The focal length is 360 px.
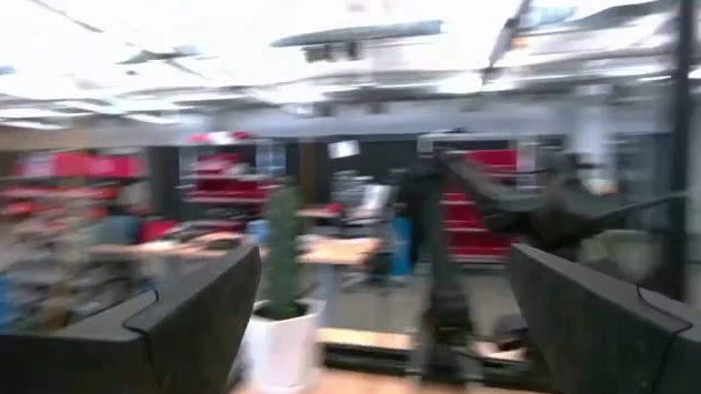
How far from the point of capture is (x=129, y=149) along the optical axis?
499.8 cm

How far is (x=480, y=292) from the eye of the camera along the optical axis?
353.8 centimetres

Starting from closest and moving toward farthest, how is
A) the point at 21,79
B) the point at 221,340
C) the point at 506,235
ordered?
1. the point at 221,340
2. the point at 506,235
3. the point at 21,79

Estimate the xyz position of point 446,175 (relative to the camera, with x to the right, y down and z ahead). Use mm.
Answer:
(167, -37, 628)

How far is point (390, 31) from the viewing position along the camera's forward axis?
3.668 meters

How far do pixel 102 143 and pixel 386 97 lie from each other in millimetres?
3979

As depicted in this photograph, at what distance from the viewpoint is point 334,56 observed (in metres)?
4.057

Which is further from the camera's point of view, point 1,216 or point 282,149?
point 282,149

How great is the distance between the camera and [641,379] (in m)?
0.063

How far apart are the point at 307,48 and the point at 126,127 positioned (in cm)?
294.1

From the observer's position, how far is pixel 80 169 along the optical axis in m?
2.458

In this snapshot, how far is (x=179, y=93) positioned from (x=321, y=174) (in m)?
2.205

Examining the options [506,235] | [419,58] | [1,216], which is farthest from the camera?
[419,58]

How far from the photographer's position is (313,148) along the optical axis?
4.756m

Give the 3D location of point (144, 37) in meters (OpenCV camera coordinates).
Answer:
(-2.133, -1.662, 3.742)

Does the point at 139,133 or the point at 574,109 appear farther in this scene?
the point at 139,133

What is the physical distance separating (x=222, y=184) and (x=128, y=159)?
6.973 ft

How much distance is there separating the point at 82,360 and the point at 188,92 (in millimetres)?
5424

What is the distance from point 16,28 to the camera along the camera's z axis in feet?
11.758

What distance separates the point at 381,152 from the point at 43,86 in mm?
4420

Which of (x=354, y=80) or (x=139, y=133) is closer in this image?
(x=354, y=80)

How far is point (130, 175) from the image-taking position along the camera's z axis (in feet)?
8.664

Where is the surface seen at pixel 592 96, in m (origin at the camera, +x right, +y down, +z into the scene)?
(3.055, -1.275, 4.475)
